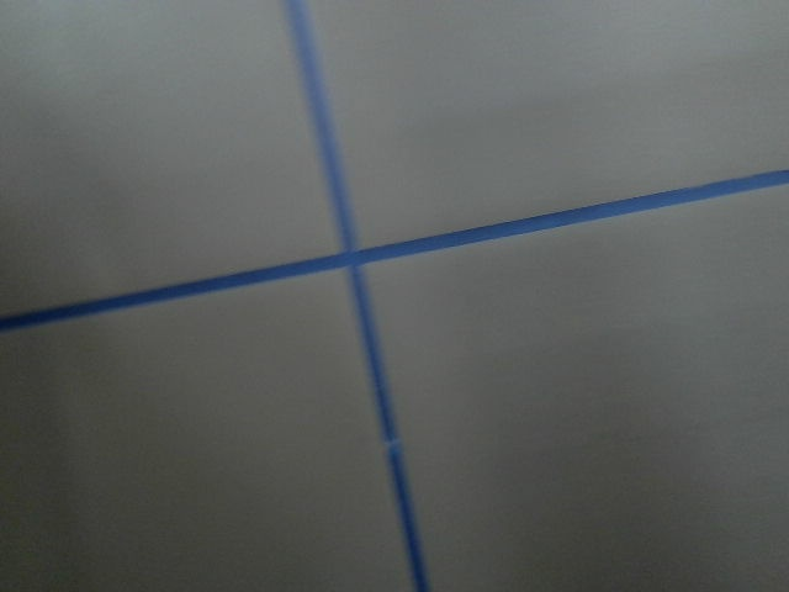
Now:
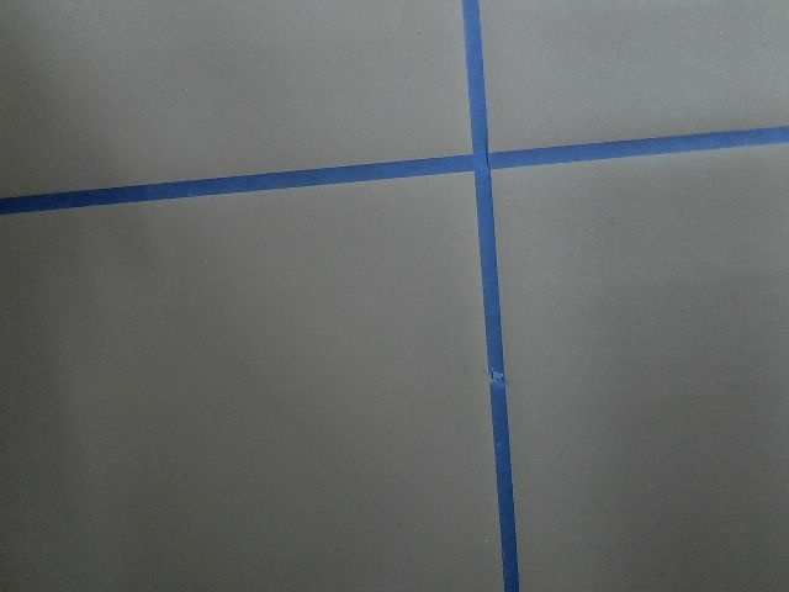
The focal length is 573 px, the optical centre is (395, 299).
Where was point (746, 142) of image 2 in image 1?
[581, 216]
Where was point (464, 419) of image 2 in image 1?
[367, 484]
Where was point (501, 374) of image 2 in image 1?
[395, 440]
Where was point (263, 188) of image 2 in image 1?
[169, 302]
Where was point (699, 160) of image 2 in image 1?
[542, 237]
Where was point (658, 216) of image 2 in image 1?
[513, 289]
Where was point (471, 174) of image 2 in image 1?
[346, 270]
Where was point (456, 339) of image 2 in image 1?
[351, 414]
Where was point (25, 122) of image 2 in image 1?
out of view
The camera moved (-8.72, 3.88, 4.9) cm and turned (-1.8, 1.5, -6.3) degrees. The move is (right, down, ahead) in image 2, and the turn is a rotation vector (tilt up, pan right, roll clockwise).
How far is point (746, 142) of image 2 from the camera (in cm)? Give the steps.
Match in image 1: (581, 216)
Lens distortion: small
Corrected for the turn = (581, 216) rotated by (1.8, -1.5, 6.3) degrees = (574, 218)
Parallax in x = 574 - 746 = -172 px
Pixels from centre = 574 - 395 = 179 px
Depth = (focal length × move right - pixels from centre × move ahead) / parallax = (573 × (-8.72) - 179 × 4.9) / (-172) = (-4996.56 - 877.1) / (-172) = -5873.66 / (-172) = 34.1 cm
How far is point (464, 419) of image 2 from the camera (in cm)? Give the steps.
Match in image 1: (367, 484)
Lens distortion: small
Corrected for the turn = (367, 484) rotated by (1.8, -1.5, 6.3) degrees = (333, 460)
Parallax in x = 333 - 464 = -131 px
Pixels from centre = 333 - 395 = -62 px
Depth = (focal length × move right - pixels from centre × move ahead) / parallax = (573 × (-8.72) - (-62) × 4.9) / (-131) = (-4996.56 - (-303.8)) / (-131) = -4692.76 / (-131) = 35.8 cm
